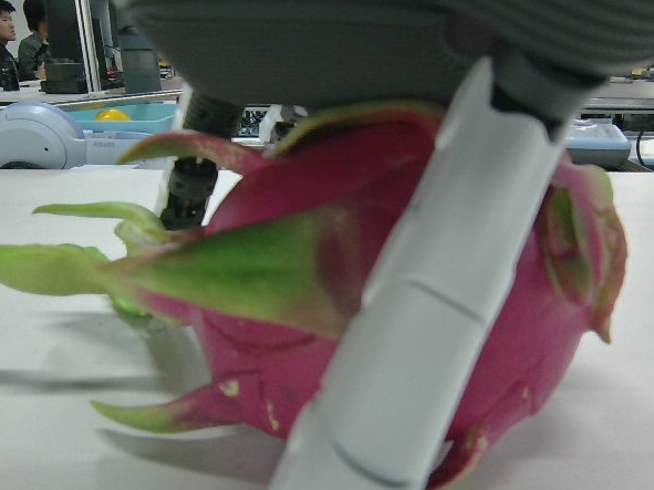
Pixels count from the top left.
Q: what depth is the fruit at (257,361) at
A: 12.4 cm.
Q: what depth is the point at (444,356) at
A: 6.7 cm.
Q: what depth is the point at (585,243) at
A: 11.8 cm.
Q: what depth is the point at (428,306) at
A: 6.8 cm.
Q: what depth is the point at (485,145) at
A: 7.0 cm.
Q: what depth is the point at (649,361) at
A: 20.7 cm.
